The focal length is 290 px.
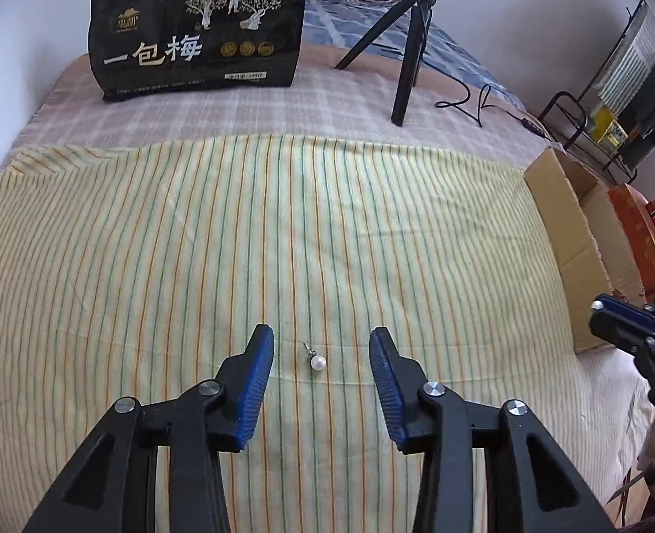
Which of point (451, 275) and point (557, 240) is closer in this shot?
point (451, 275)

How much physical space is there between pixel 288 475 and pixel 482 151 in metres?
0.392

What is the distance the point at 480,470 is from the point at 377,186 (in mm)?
234

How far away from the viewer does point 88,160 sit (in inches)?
6.75

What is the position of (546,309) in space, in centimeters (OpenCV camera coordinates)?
(21.0, 4.2, 21.6)

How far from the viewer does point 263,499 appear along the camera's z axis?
11.5cm

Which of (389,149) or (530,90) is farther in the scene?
(530,90)

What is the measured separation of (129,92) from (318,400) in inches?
13.61

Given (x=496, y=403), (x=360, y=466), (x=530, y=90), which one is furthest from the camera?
(x=530, y=90)

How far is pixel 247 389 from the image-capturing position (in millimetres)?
77

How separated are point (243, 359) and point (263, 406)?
64 millimetres

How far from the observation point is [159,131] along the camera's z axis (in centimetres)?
20.7

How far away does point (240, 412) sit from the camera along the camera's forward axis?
0.227 ft

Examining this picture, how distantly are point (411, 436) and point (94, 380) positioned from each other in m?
0.164

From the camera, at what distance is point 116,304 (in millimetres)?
137

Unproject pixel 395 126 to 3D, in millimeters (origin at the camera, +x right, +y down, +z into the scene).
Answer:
(76, -154, 288)

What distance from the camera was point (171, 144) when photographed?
0.196 m

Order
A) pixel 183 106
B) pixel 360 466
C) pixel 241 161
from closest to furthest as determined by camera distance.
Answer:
pixel 360 466 < pixel 241 161 < pixel 183 106

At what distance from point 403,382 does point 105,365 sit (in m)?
0.155

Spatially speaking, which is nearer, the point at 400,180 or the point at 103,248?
the point at 103,248

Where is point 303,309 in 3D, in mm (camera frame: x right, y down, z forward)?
(-14, 25, 169)

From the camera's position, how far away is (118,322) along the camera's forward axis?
0.134 metres

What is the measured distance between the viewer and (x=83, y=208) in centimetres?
15.4
